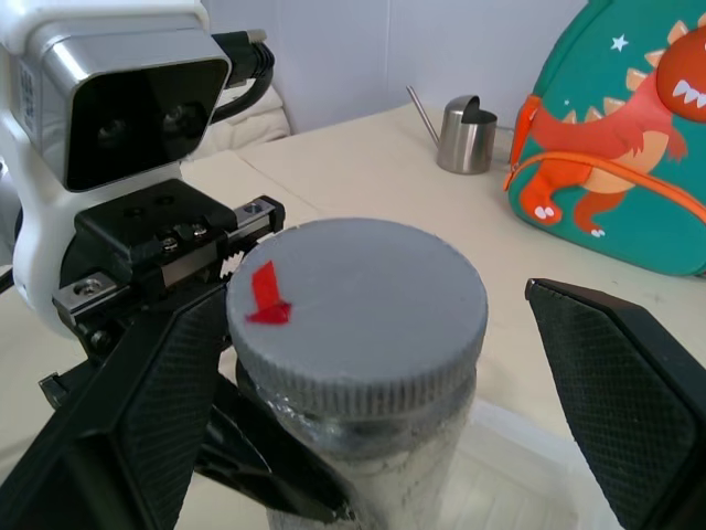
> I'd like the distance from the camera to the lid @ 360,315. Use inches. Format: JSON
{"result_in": 3.1}
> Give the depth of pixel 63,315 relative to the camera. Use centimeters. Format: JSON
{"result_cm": 11.3}
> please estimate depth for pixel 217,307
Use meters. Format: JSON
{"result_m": 0.085}
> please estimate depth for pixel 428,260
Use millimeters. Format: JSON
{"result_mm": 93}
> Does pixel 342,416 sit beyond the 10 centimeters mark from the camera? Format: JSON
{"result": false}
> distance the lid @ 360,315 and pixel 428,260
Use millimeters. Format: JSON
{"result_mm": 23}
